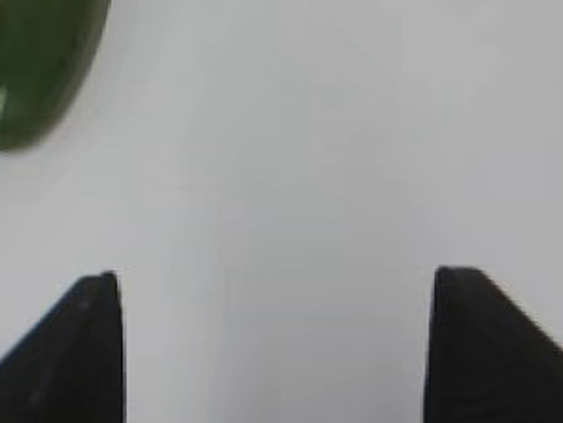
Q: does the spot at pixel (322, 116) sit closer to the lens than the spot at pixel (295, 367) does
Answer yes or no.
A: no
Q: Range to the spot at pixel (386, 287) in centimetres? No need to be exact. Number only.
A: 37
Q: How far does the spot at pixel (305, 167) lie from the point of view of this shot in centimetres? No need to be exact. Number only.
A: 40
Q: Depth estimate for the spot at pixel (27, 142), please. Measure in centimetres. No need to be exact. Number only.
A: 40
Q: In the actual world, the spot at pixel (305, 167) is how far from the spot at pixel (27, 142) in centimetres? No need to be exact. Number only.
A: 12
